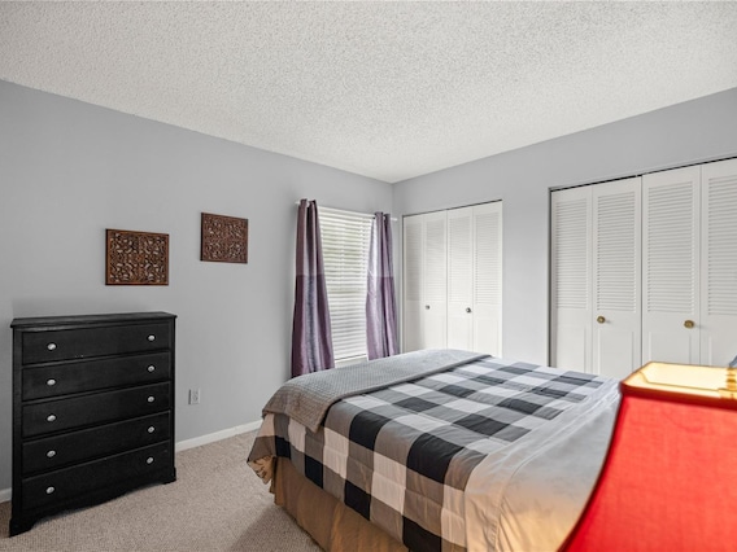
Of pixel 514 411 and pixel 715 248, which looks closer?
pixel 514 411

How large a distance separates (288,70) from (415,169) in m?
2.31

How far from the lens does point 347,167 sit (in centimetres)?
433

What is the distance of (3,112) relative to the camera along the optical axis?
2.44 m

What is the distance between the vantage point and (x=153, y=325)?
2575 millimetres

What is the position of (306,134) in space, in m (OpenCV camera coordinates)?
(-0.55, -1.27, 3.34)

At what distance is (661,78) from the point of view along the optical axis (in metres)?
2.47

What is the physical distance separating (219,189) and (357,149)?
1.37m

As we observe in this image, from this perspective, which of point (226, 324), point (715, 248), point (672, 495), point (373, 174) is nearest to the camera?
point (672, 495)

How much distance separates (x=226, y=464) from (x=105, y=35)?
9.55 ft

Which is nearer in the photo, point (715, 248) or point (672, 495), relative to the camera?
point (672, 495)

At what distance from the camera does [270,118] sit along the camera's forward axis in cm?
302

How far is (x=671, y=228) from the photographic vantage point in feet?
9.49

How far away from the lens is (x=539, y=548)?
1.07m

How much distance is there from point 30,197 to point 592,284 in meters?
4.37

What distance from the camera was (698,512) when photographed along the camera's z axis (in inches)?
16.8

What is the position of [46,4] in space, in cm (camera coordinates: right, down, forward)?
(-156, -132, 181)

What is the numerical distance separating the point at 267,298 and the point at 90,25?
2.38 metres

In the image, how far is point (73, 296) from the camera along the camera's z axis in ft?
8.75

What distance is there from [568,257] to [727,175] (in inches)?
46.4

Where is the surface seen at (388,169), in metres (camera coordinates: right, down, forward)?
(0.23, -1.25, 4.38)

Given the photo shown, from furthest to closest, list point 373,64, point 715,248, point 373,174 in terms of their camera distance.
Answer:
point 373,174, point 715,248, point 373,64

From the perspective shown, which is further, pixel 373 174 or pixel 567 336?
pixel 373 174
